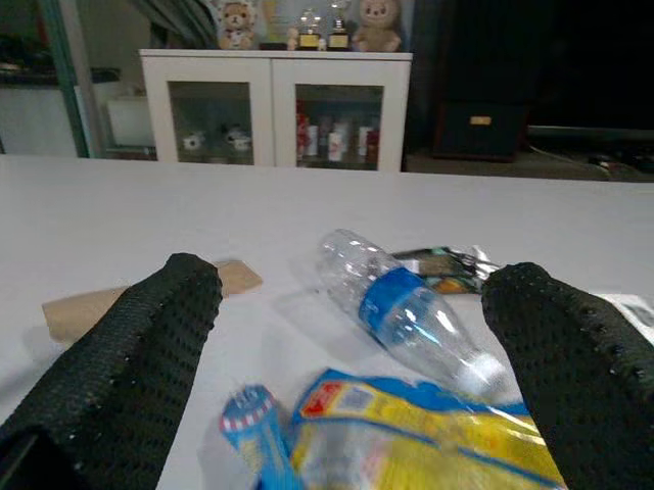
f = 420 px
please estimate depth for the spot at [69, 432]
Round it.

It's 0.05 m away.

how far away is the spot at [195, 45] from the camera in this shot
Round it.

Around 1.30 m.

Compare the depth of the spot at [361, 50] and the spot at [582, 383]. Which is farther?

I think the spot at [361, 50].

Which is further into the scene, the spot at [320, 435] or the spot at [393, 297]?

The spot at [393, 297] is deeper.

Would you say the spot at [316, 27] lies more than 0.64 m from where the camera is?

yes

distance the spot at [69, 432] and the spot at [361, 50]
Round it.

approx 1.30 m

